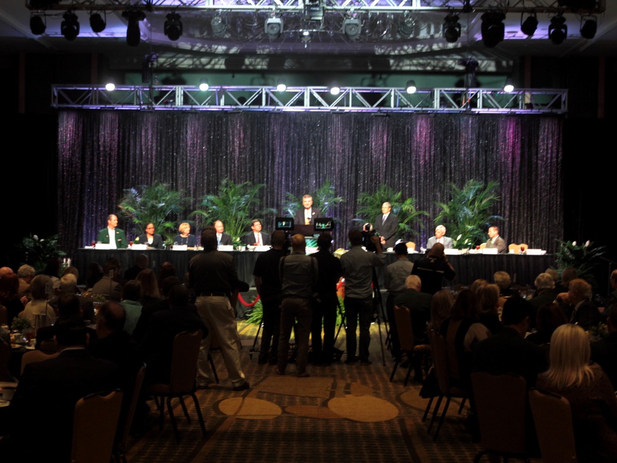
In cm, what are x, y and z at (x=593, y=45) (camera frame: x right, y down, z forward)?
(563, -367, 1532)

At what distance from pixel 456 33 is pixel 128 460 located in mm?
8653

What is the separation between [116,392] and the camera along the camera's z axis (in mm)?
3674

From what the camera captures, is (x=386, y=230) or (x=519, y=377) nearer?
(x=519, y=377)

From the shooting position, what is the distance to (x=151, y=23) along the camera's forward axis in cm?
1590

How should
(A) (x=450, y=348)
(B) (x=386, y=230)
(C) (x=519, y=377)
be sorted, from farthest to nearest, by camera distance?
(B) (x=386, y=230)
(A) (x=450, y=348)
(C) (x=519, y=377)

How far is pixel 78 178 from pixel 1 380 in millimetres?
11785

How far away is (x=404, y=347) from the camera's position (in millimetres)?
7621

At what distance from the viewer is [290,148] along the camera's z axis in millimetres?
16377

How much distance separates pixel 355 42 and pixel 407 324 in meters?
10.1

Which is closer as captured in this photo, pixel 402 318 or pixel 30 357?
pixel 30 357

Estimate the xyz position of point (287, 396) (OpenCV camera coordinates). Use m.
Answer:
(-0.20, 1.56, 7.38)

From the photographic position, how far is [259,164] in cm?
1643

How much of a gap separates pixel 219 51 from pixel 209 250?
10.2 m

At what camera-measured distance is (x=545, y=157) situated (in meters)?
16.0

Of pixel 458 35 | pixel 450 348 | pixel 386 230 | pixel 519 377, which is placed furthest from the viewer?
pixel 386 230

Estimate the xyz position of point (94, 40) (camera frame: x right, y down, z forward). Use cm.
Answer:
(-435, -388, 1582)

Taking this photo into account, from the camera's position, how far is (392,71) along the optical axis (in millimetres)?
16930

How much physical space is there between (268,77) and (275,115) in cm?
117

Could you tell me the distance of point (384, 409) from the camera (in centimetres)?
690

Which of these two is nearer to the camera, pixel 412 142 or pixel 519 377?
pixel 519 377

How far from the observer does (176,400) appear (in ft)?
23.3

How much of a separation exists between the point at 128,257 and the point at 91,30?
5.19 meters
